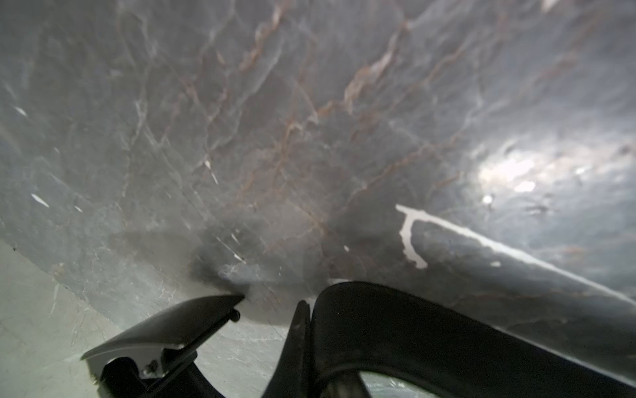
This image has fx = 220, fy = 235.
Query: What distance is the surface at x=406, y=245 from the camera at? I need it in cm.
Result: 6.9
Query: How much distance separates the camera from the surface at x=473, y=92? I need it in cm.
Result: 4.5
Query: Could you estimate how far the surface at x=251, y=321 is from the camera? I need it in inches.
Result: 5.2
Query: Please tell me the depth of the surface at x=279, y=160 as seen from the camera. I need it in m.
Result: 0.066
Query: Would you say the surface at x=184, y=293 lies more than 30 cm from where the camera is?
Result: no
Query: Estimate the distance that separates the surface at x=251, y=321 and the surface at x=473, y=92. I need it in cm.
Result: 14.4
